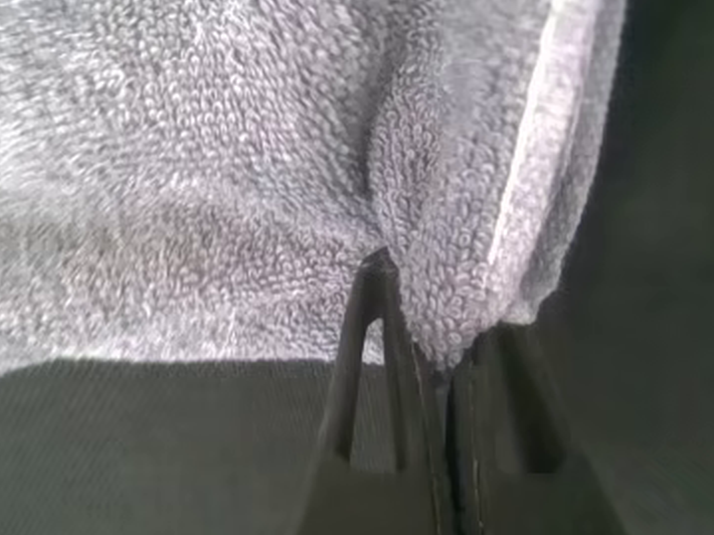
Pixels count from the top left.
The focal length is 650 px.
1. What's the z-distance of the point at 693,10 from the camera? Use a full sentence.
From the lens, the point at 693,10 is about 110 millimeters away.
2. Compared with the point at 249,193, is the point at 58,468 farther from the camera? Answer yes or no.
Yes
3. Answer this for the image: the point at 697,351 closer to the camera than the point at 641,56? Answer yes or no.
No
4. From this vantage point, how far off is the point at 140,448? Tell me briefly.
The depth at the point at 140,448 is 172 millimeters.
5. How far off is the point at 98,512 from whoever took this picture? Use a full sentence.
In camera coordinates, the point at 98,512 has a depth of 185 millimeters.
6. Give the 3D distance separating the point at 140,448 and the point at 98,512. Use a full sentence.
Going straight from the point at 140,448 to the point at 98,512 covers 31 millimeters.
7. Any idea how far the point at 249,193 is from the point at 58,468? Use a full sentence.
The point at 58,468 lies at a distance from the point at 249,193 of about 102 millimeters.
